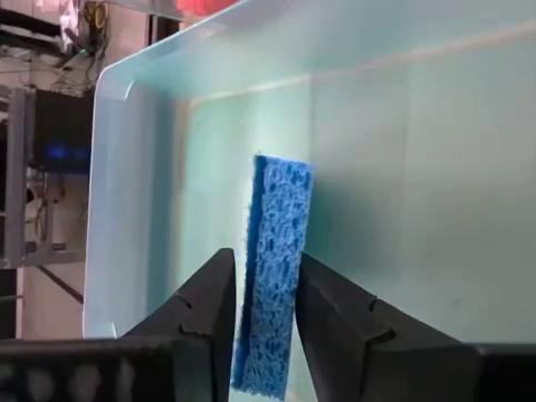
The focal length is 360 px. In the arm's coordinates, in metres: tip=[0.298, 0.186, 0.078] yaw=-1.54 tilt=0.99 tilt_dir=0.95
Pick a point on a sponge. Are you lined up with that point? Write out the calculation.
Sponge: pixel (276, 268)
Going straight down, the gripper lands at: (389, 268)
Offset right in the image ~ 0.011 m, ignoring height (the point only appears left of the landing spot because of the viewpoint)
Offset up in the image ~ 0.000 m
Image right, in the arm's axes = (cos(yaw), sin(yaw)) = (cos(-1.54), sin(-1.54)) = (0.031, -1.000)
Image up, in the arm's axes = (-sin(yaw), cos(yaw)) = (1.000, 0.031)
Move = offset right * image right + offset up * image up = 0.011 * (0.031, -1.000) + 0.000 * (1.000, 0.031) = (0.000, -0.011) m
Target = tip + move = (0.298, 0.186) + (0.000, -0.011) = (0.298, 0.175) m
Distance to move = sqrt(0.000**2 + (-0.011)**2) = 0.011 m
Lined up (within 0.02 m)? 0.011 < 0.02, so yes
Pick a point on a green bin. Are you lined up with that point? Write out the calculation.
Green bin: pixel (141, 168)
Going straight down, the gripper lands at: (389, 268)
Offset right in the image ~ -0.159 m
Offset up in the image ~ 0.073 m
Image right, in the arm's axes = (cos(yaw), sin(yaw)) = (cos(-1.54), sin(-1.54)) = (0.031, -1.000)
Image up, in the arm's axes = (-sin(yaw), cos(yaw)) = (1.000, 0.031)
Move = offset right * image right + offset up * image up = -0.159 * (0.031, -1.000) + 0.073 * (1.000, 0.031) = (0.068, 0.161) m
Target = tip + move = (0.298, 0.186) + (0.068, 0.161) = (0.366, 0.347) m
Distance to move = sqrt(0.068**2 + 0.161**2) = 0.175 m
Lined up (within 0.02 m)? 0.175 >= 0.02, so no
